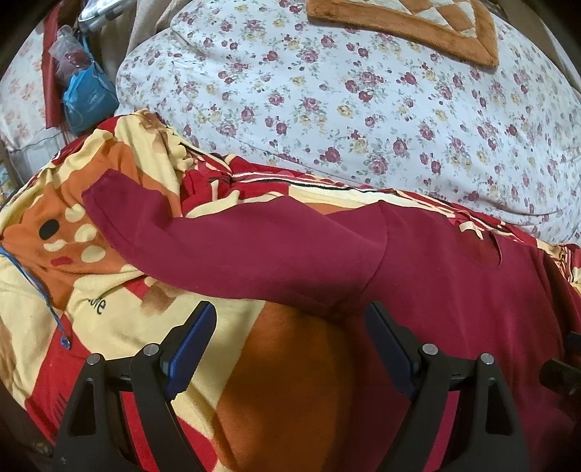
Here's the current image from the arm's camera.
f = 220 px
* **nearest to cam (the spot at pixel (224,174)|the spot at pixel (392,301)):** The spot at pixel (392,301).
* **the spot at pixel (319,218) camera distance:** 8.3 in.
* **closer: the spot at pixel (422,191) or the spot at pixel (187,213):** The spot at pixel (187,213).
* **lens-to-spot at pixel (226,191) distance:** 12.6 in.
